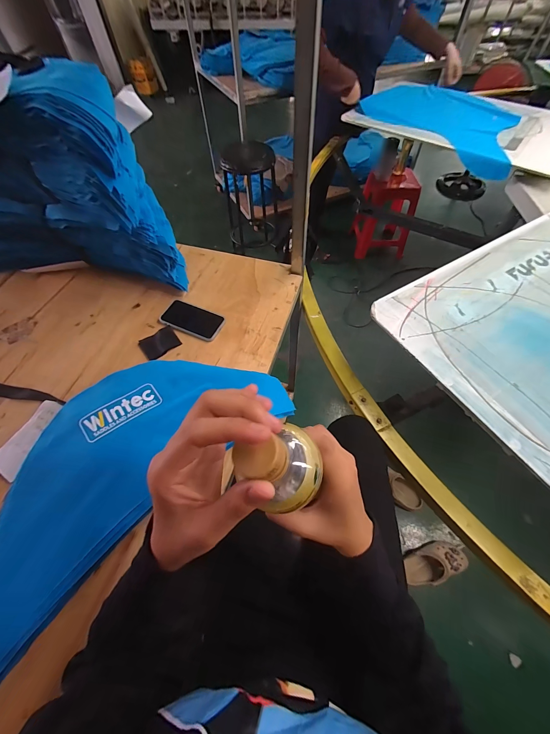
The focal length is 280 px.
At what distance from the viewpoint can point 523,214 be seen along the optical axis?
1.000 metres

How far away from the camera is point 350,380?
68.6 centimetres

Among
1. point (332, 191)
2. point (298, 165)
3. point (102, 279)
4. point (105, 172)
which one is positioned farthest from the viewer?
point (332, 191)

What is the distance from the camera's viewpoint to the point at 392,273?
6.864 ft

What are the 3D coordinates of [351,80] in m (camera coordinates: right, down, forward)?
(0.296, -1.112, 1.072)

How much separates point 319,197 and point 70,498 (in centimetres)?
175.0

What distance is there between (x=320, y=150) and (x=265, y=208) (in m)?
0.630

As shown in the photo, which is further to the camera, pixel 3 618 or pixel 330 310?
pixel 330 310

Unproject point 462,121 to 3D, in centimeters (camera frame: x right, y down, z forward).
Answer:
(80.7, -105.9, 118.8)

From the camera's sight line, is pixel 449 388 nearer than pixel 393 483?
Yes

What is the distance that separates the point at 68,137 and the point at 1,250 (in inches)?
18.08

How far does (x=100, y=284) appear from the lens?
71.0 cm

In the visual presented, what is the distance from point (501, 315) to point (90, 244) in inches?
37.78

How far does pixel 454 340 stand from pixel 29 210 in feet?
3.256

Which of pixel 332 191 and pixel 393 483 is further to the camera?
pixel 332 191

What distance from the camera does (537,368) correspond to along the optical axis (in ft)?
1.741

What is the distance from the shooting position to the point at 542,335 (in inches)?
22.27

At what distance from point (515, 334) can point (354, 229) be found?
178.1 centimetres

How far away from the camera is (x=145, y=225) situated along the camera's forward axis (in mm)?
554

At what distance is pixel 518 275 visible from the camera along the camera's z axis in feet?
2.181

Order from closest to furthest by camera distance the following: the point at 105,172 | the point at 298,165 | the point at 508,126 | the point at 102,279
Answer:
the point at 105,172 < the point at 298,165 < the point at 102,279 < the point at 508,126

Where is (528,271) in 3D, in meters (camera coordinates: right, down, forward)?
(0.622, -0.233, 0.675)

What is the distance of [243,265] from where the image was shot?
2.436 ft
